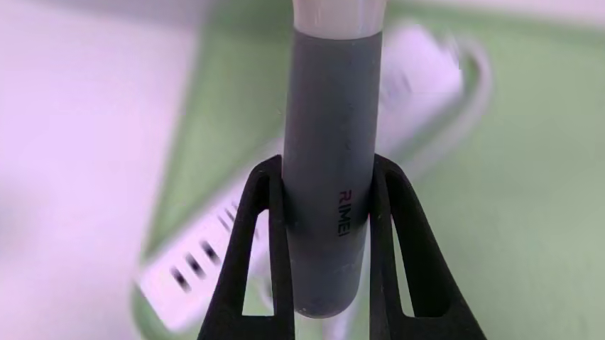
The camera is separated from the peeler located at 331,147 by 11.6 cm.
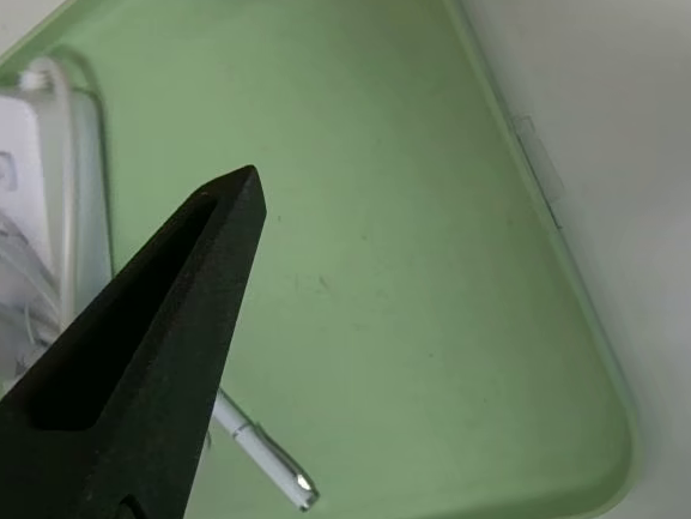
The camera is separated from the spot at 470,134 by 27.3 cm.
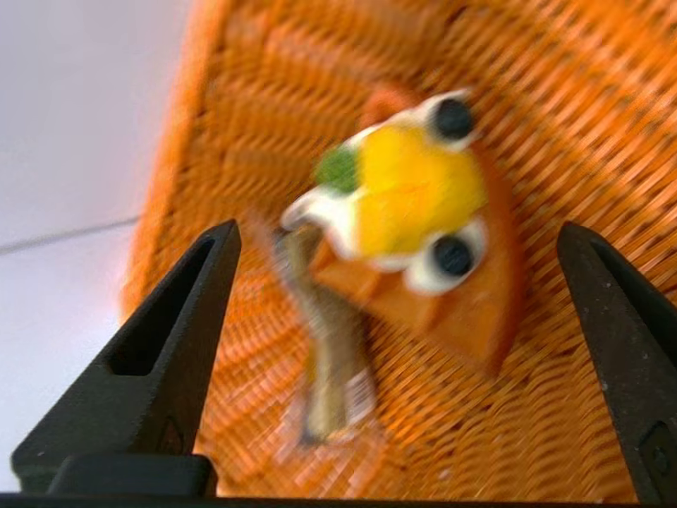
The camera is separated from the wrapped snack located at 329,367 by 21.1 cm.
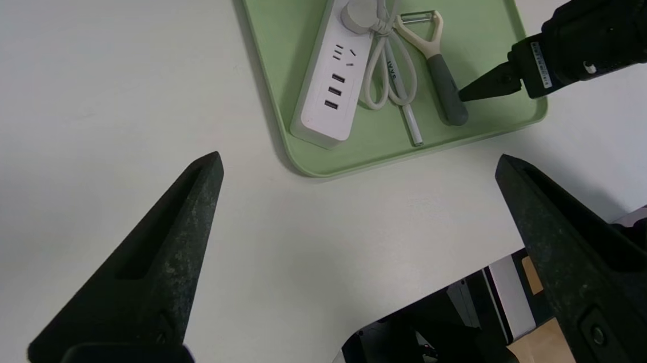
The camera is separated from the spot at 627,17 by 25.6 cm.
